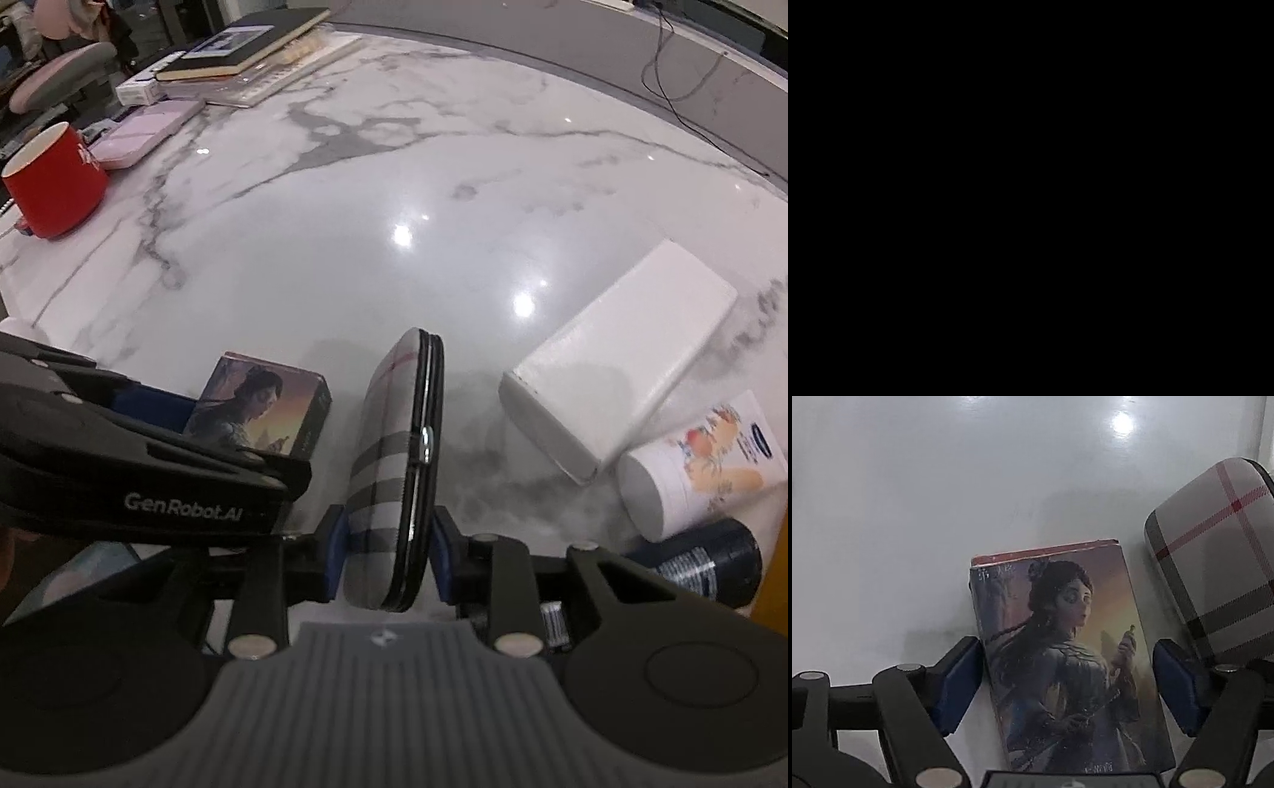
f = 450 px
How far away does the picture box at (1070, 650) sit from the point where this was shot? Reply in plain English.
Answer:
I'd say 0.141 m.
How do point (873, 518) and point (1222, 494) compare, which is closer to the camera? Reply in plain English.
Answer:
The closer one is point (1222, 494).
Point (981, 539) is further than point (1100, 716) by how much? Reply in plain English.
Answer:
0.050 m more distance.
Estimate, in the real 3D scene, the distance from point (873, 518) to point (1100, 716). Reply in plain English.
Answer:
Approximately 0.121 m.
